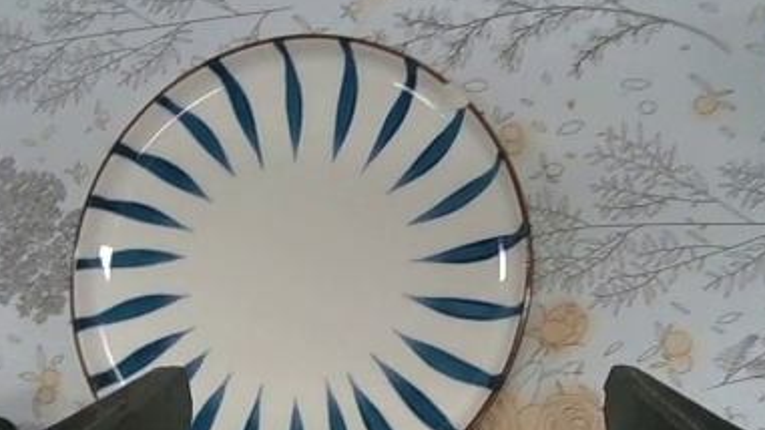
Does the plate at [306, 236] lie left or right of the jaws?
left
